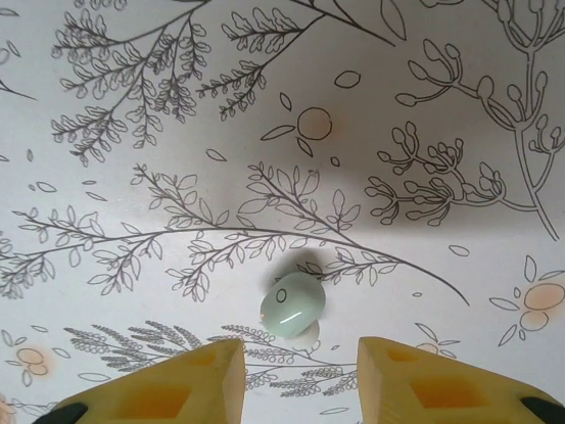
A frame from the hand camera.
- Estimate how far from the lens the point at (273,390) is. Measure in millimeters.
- Roughly 149 millimeters from the viewpoint.
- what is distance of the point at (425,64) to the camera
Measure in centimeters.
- 9.6 centimeters.
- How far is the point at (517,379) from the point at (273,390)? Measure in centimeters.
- About 9.0 centimeters apart.
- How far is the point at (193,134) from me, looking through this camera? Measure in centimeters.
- It's roughly 10.6 centimeters from the lens.
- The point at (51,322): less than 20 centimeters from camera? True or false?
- True.
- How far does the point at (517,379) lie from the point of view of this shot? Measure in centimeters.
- I'd say 14.3 centimeters.
